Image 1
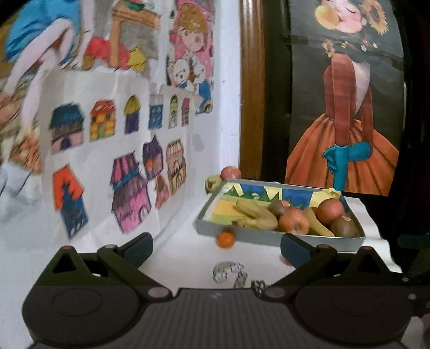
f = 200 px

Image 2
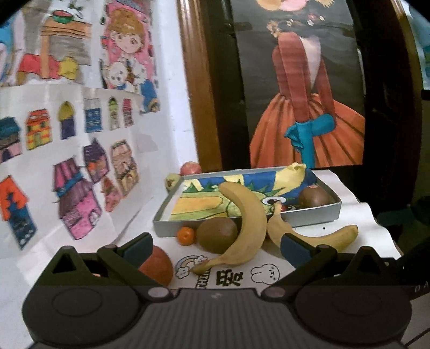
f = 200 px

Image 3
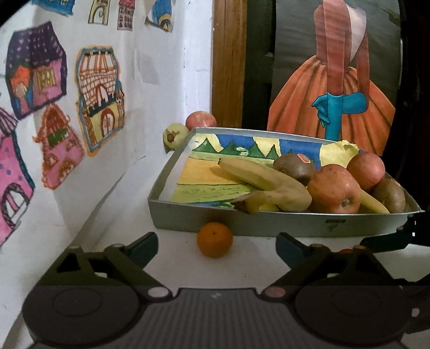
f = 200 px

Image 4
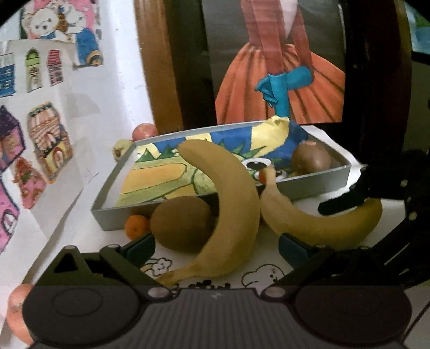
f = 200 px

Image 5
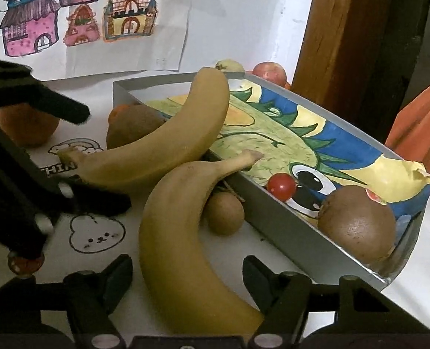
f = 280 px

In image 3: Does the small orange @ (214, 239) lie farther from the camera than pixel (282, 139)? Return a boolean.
false
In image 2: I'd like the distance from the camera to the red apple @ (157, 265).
approx. 222 millimeters
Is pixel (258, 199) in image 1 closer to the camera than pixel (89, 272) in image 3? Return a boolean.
false
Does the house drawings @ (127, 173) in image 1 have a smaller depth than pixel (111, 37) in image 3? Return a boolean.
false
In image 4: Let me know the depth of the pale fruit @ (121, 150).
approx. 381 millimeters
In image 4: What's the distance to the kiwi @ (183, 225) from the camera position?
approx. 177 millimeters
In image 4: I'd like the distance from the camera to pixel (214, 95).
approx. 671 millimeters
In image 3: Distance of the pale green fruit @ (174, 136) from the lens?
approx. 338 millimeters
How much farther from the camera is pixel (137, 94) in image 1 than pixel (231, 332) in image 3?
202 millimeters
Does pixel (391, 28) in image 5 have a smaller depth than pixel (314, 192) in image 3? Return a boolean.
false
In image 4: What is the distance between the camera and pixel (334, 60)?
approx. 598 millimeters
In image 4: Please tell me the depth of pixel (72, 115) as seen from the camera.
approx. 247 millimeters
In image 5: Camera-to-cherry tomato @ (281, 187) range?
approx. 216 millimeters
